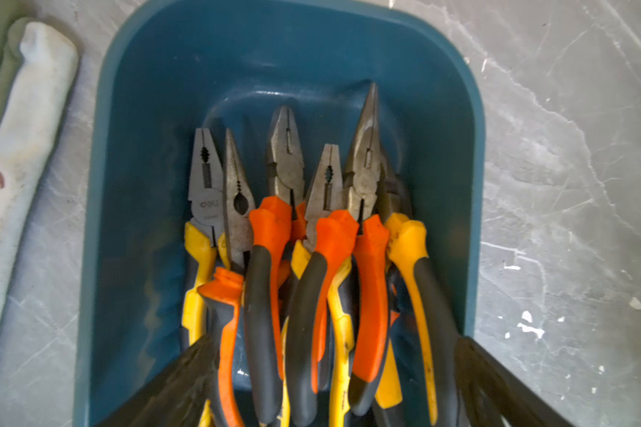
Q1. In the wrist image, what vertical offset does the dark teal-blue plastic storage box at (150, 113) have from the end effector's pointing axis?
A1. Up: 75 mm.

Q2. Right or left: which way to slide the gripper toward the dark teal-blue plastic storage box at (150, 113)?
A2. Left.

Q3. How far back from the lens is the dark teal-blue plastic storage box at (150, 113)?
A3. Approx. 113 mm.

